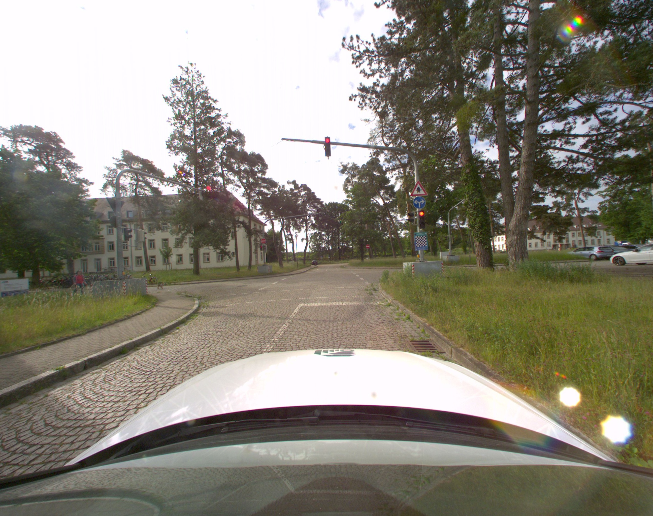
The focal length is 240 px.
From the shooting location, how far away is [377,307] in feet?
24.8

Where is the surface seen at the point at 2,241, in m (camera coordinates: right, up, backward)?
(-26.85, 1.24, -19.96)

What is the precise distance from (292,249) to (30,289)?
50.1 meters

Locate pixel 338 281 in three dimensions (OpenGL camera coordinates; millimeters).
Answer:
(520, -1589, -15887)

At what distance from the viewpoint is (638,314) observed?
13.1ft

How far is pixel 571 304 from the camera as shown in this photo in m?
4.69

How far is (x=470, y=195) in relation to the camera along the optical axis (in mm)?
12172

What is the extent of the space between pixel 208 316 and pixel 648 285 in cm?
1189

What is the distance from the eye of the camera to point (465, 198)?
41.1 feet

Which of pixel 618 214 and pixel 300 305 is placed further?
pixel 618 214

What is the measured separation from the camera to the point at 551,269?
26.4 feet

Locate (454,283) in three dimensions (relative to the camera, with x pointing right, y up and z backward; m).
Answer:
(4.58, -0.98, -9.08)

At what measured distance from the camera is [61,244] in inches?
1053

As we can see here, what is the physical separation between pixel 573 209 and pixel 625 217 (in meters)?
18.0

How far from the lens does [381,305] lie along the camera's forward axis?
7984mm

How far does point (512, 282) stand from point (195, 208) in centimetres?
2636

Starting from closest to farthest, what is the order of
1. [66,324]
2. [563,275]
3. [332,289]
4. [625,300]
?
[625,300], [66,324], [563,275], [332,289]

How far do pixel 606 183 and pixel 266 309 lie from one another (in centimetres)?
1789

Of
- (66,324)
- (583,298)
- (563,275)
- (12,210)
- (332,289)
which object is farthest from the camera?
(12,210)

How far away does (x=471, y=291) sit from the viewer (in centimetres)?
640

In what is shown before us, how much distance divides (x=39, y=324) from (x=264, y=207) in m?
25.7

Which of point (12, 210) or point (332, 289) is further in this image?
point (12, 210)

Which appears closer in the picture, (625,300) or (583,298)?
(625,300)
